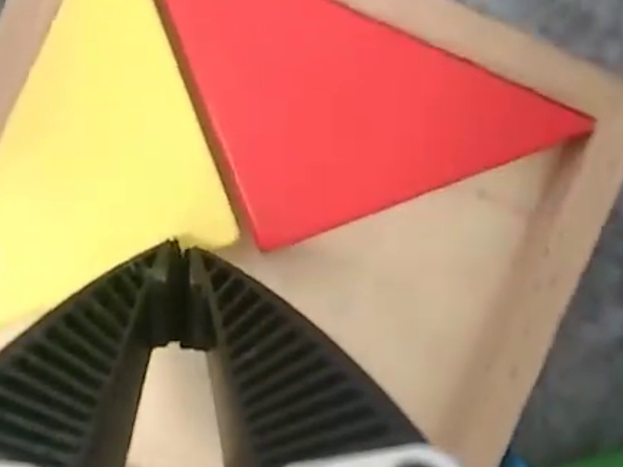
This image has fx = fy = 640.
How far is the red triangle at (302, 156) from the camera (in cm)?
12.1
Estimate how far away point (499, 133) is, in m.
0.123
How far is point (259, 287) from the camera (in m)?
0.109
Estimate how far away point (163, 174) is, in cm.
12.2
